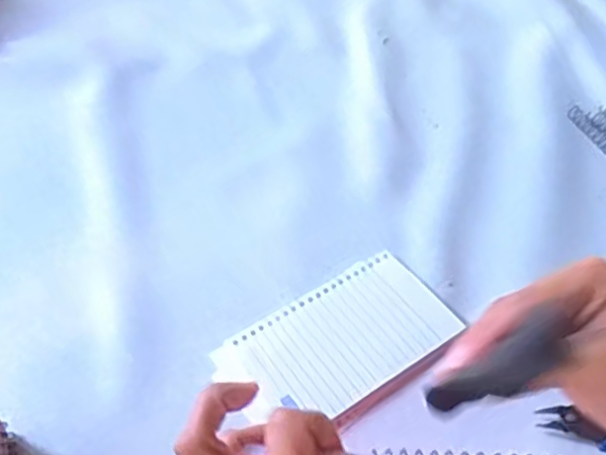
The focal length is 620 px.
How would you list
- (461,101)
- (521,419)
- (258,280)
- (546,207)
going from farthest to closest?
(461,101)
(546,207)
(258,280)
(521,419)

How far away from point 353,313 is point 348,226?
0.079 m

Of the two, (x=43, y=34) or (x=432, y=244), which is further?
(x=43, y=34)

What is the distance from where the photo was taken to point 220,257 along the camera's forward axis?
44.6cm

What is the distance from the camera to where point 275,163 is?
1.672 feet

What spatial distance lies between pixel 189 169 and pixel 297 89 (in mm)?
134

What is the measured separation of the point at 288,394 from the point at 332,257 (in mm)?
108

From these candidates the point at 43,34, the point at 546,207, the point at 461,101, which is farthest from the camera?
the point at 43,34

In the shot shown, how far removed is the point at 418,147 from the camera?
51.2 cm

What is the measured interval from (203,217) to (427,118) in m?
0.211

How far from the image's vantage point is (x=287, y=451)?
0.858 feet

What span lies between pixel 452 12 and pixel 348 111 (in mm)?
186

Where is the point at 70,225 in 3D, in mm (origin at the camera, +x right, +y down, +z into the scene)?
(-174, -2, 467)

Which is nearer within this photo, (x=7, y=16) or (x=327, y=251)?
(x=327, y=251)

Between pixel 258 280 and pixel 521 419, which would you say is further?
pixel 258 280

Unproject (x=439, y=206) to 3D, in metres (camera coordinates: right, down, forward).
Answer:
(0.103, -0.016, 0.473)

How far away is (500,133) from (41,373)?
39.3 centimetres

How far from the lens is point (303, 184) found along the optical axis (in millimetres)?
494

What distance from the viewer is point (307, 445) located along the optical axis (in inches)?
10.36

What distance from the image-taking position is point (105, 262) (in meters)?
0.445

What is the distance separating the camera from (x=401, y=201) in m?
0.474

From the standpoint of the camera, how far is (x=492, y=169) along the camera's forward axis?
500 mm

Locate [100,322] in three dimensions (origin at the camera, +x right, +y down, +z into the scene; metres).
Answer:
(-0.134, 0.063, 0.414)
